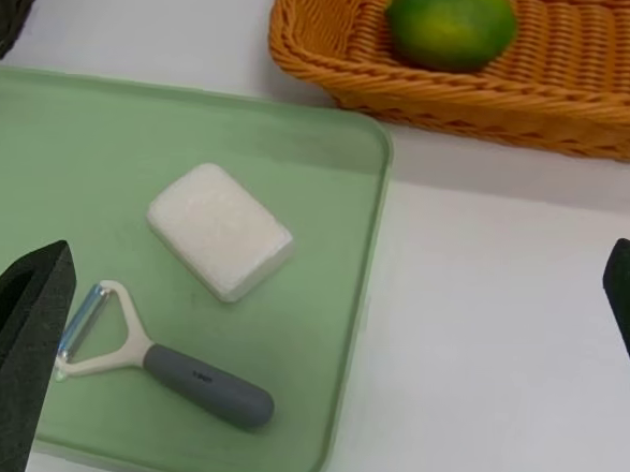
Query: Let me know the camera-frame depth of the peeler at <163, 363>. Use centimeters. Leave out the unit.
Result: 40.9
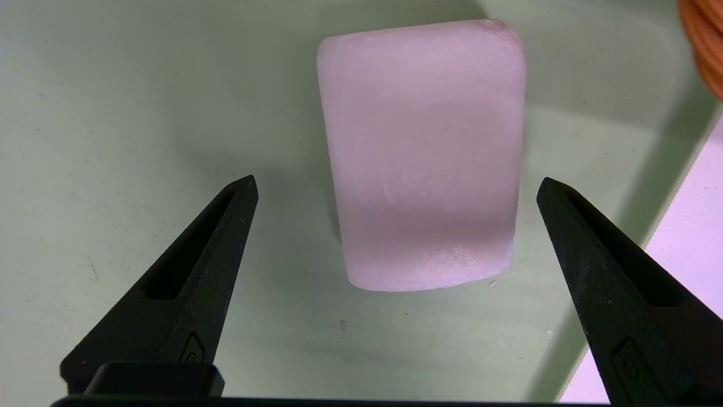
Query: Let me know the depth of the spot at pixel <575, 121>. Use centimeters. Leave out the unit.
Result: 13.4
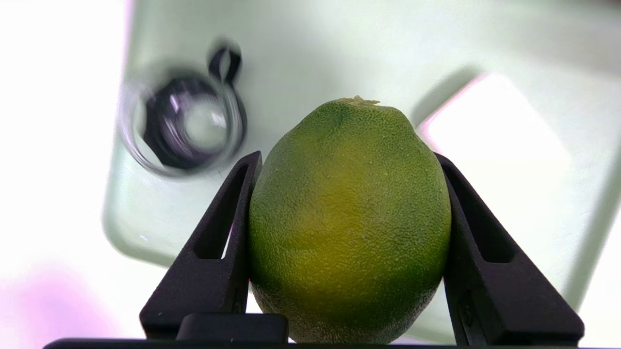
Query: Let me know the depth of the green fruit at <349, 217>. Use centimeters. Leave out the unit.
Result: 8.0
